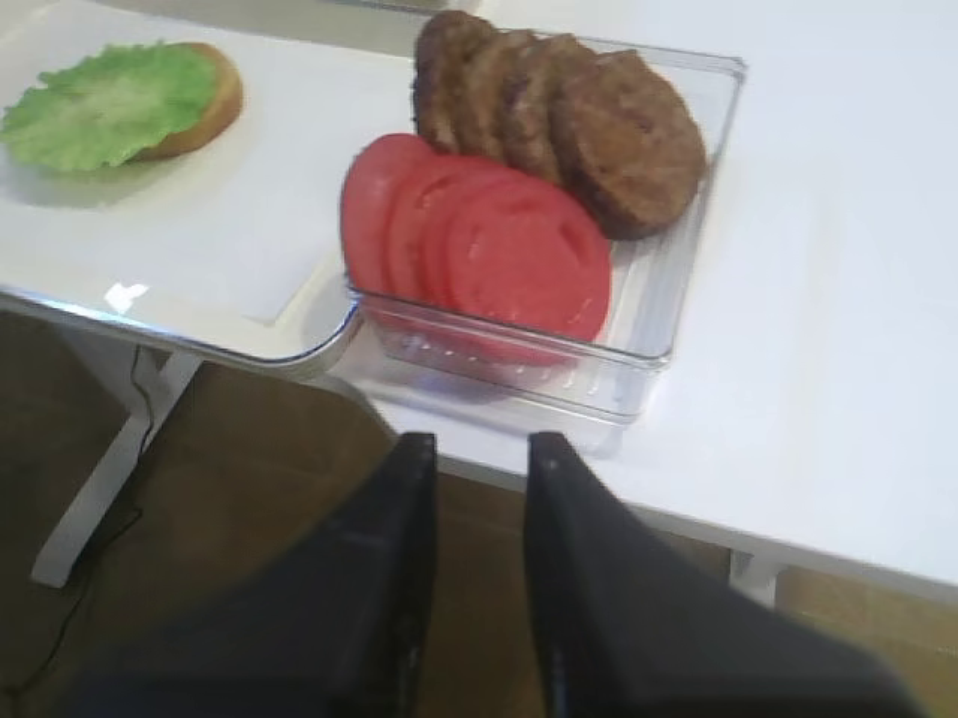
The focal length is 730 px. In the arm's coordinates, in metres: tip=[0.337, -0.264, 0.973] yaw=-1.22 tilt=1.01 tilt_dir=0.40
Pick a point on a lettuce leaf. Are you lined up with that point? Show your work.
Lettuce leaf: at (108, 108)
Where the gripper would land if lowered vertically: (516, 679)
Gap right in the image ≈ -0.217 m
Gap up in the image ≈ 0.292 m
Image right, in the arm's axes = (cos(yaw), sin(yaw)) = (cos(-1.22), sin(-1.22)) = (0.344, -0.939)
Image up, in the arm's axes = (-sin(yaw), cos(yaw)) = (0.939, 0.344)
Move = gap right · image right + gap up · image up = -0.217 · (0.344, -0.939) + 0.292 · (0.939, 0.344) = (0.200, 0.304) m
Goal = tip + move = (0.337, -0.264) + (0.200, 0.304) = (0.537, 0.040) m
Length of the move = √(0.200² + 0.304²) = 0.364 m
Lined up (within 0.02 m)? 0.364 ≥ 0.02, so no
